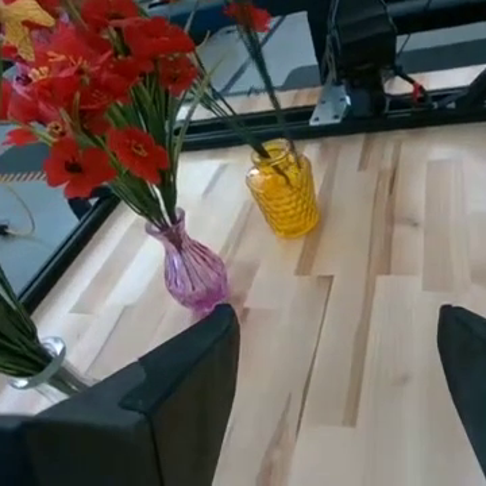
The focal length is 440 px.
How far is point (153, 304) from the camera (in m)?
0.479
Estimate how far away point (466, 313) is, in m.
0.100
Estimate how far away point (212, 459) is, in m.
0.085
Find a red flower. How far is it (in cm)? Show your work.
Location: (78, 168)
Edges: (70, 197), (87, 149)
Apparent span = sqrt((87 - 70)^2 + (197 - 149)^2) = 51 px
Physical span: about 2.9 cm
Distance from the camera = focal length * physical span / apparent span = 440 * 2.9 / 51 = 25.0 cm
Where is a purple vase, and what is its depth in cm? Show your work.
Location: (196, 276)
Edges: (165, 278), (204, 247)
Apparent span = sqrt((204 - 165)^2 + (278 - 247)^2) = 50 px
Physical span: about 4.7 cm
Distance from the camera = focal length * physical span / apparent span = 440 * 4.7 / 50 = 41.4 cm
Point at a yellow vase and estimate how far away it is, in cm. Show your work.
Location: (280, 182)
Edges: (273, 141), (289, 237)
Apparent span = sqrt((289 - 273)^2 + (237 - 141)^2) = 97 px
Physical span: about 10.8 cm
Distance from the camera = focal length * physical span / apparent span = 440 * 10.8 / 97 = 49.0 cm
